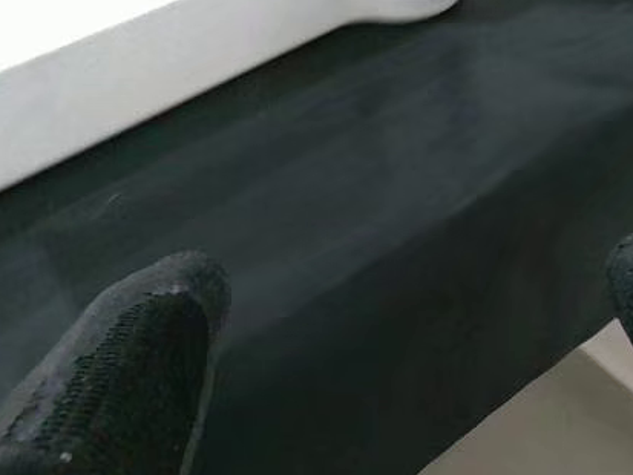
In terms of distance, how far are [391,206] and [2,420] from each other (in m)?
0.16

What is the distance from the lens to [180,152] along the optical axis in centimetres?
23.5

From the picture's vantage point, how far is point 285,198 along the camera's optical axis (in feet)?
0.71

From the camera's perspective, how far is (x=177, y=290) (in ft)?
0.28

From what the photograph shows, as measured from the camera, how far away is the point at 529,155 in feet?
0.72

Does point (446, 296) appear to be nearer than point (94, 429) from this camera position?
No

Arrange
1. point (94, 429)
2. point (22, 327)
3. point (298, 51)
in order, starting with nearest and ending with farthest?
point (94, 429) < point (22, 327) < point (298, 51)

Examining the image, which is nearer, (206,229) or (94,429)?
(94,429)

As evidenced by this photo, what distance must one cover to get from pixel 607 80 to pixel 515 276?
3.57 inches

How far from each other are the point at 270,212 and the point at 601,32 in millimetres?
169

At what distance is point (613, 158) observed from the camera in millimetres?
231

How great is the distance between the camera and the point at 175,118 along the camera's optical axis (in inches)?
9.69

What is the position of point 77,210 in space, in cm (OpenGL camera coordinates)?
(-8.1, 1.0, -22.1)

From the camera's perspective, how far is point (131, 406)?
0.07m

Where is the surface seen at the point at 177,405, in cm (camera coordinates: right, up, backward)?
(-1.7, -2.1, -8.2)

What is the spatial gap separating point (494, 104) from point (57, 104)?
0.16 metres

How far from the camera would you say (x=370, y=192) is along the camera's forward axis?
0.702 ft

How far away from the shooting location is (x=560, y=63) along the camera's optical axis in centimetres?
24.8

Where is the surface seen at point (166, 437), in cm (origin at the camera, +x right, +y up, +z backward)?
(-1.8, -2.4, -7.9)

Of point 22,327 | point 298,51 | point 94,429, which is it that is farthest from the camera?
point 298,51

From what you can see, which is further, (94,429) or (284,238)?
(284,238)

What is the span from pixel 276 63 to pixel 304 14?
24 millimetres

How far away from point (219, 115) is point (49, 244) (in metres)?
0.08
